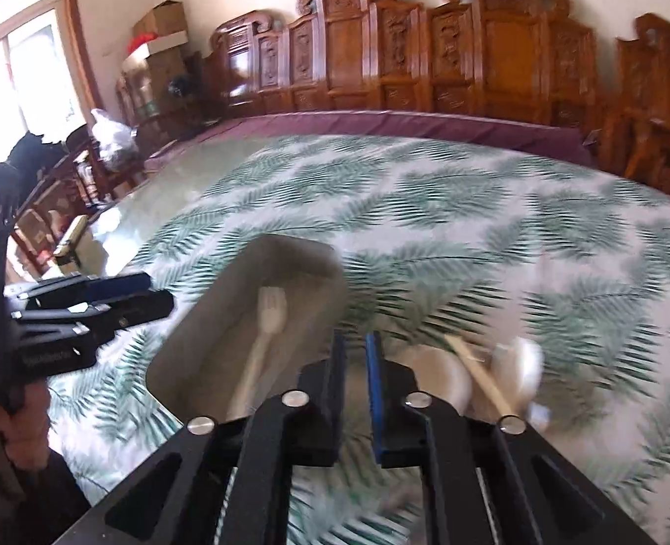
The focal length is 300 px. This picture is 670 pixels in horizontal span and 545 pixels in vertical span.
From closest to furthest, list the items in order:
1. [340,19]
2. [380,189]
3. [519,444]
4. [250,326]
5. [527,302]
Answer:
[519,444] → [527,302] → [250,326] → [380,189] → [340,19]

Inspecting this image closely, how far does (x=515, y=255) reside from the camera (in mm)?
303

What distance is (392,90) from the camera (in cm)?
108.1

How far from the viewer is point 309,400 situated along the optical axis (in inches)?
3.10

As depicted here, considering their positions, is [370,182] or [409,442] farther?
[370,182]

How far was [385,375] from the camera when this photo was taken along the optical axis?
91 mm

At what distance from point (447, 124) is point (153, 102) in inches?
65.44

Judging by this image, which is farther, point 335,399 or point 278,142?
point 278,142

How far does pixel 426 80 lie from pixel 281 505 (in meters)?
1.289

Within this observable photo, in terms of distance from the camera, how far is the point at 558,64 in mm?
675

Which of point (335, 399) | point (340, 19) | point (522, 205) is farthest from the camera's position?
point (340, 19)

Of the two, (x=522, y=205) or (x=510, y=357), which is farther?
(x=522, y=205)

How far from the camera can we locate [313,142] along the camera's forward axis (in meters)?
0.654

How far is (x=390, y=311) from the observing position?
0.288 meters

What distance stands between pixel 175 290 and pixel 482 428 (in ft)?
1.310

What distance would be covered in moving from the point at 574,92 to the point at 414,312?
1.123 metres

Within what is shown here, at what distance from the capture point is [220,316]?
299 millimetres

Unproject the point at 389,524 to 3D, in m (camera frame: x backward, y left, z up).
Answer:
(-0.154, -0.033, -0.174)

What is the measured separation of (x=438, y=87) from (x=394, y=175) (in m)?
0.812

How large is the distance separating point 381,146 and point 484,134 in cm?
48.9

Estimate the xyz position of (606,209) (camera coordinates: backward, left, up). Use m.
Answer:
(-0.325, -0.422, 0.098)

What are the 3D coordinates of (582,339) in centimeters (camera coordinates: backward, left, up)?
(-21.1, -23.1, -6.6)

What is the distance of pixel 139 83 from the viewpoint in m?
1.336
